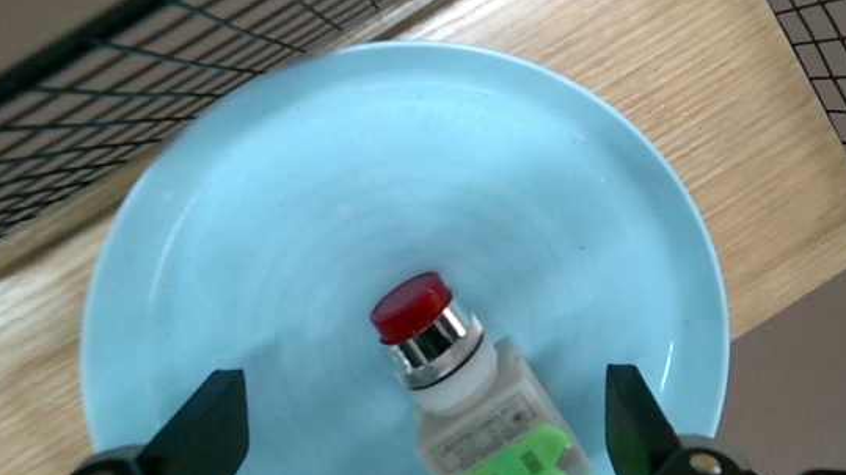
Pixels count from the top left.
the red button at pixel (419, 300) lateral offset from jaws: left by 0.003 m
lateral move to align with the light blue plate at pixel (366, 166): left by 0.020 m
the red button at pixel (419, 300) z distance from camera: 0.169 m
forward gap from fingertips along the gripper's axis to the light blue plate at pixel (366, 166): 0.025 m
